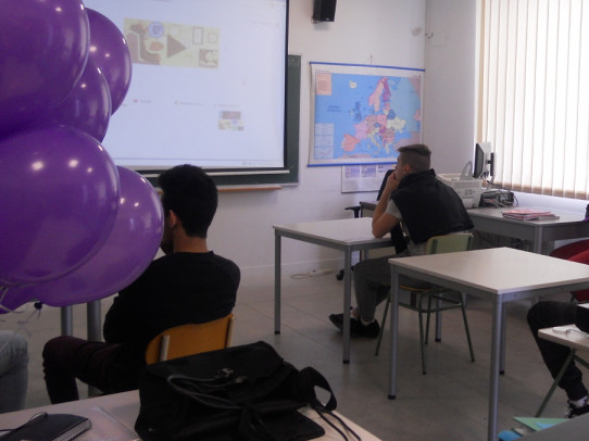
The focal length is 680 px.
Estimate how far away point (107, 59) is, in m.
1.98
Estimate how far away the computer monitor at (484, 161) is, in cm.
553.1
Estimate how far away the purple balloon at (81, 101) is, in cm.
168.1
